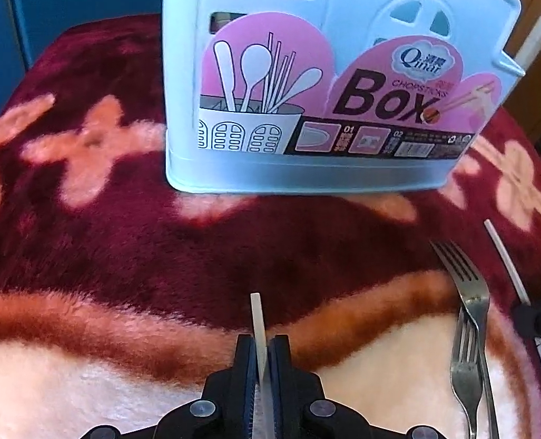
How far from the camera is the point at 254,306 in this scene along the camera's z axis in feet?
0.410

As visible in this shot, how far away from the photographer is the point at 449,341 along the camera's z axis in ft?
0.432

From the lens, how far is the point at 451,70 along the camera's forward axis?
0.121 meters

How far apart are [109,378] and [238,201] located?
102mm

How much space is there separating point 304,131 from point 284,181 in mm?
33

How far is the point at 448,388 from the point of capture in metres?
0.118

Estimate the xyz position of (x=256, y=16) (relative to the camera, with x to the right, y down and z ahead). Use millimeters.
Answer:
(-4, -70, 96)

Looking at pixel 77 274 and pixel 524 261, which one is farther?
pixel 524 261

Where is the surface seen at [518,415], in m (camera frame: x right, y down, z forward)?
(0.135, 0.099, 0.112)

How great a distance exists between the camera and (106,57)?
9.43 inches

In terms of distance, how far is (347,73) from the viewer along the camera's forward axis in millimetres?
118

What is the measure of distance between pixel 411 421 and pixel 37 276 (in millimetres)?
174

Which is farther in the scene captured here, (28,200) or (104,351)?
(28,200)

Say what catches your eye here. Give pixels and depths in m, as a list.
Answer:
- box (325, 59): 0.112 m
- thin white chopstick (257, 317): 0.122 m

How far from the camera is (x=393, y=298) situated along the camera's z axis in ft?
0.463

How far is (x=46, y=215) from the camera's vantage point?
0.449ft

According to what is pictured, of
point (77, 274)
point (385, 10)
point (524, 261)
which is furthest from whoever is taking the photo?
point (524, 261)

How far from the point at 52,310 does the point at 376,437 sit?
0.410 ft
